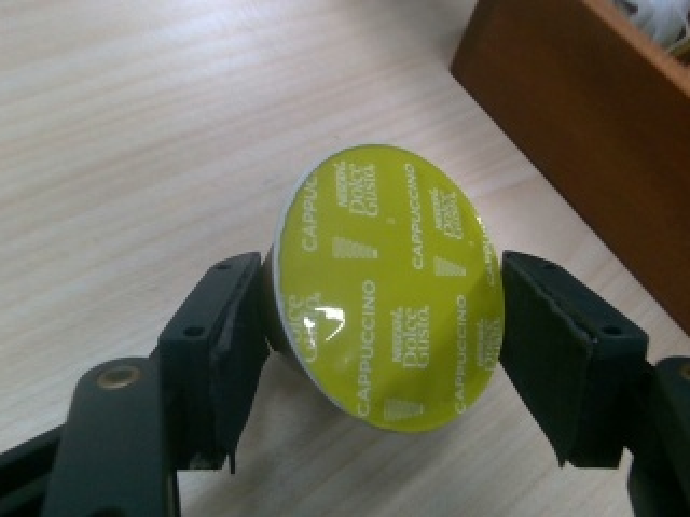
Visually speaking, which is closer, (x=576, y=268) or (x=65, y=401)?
(x=65, y=401)

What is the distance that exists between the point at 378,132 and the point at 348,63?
0.108 ft

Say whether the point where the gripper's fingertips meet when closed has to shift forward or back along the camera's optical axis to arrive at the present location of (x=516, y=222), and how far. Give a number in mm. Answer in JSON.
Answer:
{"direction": "forward", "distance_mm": 40}

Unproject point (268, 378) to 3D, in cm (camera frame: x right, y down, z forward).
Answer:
(-2.0, 3.1, 12.0)

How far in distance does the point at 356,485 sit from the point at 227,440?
2.07 inches

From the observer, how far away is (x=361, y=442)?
0.385 ft

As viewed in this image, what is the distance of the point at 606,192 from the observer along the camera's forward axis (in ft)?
0.479

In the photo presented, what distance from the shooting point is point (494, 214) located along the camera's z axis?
6.07 inches

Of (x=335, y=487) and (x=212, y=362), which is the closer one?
(x=212, y=362)

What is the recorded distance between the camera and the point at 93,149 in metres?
0.141

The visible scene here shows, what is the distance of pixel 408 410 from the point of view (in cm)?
8.2

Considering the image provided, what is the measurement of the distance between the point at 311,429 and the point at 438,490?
0.035m

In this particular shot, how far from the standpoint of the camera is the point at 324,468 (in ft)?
0.372

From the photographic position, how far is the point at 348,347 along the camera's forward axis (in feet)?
0.267

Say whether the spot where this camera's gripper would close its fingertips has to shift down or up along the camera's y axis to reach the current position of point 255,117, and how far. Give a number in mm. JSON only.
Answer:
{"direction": "up", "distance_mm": 55}

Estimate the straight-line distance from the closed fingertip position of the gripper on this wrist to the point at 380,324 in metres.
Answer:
0.030

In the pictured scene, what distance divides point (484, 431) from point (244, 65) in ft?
0.463

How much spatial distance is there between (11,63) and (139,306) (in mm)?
97

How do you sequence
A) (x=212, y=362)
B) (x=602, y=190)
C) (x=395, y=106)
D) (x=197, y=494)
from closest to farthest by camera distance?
(x=212, y=362) → (x=197, y=494) → (x=602, y=190) → (x=395, y=106)

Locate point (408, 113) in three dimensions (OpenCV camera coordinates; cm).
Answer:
(2.3, -5.2, 16.7)

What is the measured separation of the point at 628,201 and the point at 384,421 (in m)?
0.109

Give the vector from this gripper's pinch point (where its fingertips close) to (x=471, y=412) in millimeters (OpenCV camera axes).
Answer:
(26, 34, 11)

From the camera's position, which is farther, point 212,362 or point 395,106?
point 395,106

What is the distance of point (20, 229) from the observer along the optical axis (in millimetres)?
126

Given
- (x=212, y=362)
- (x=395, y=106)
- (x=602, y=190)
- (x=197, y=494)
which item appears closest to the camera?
(x=212, y=362)

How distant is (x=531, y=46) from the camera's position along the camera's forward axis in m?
0.145

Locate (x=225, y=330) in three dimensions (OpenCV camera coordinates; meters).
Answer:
(-0.019, 0.011, 0.073)
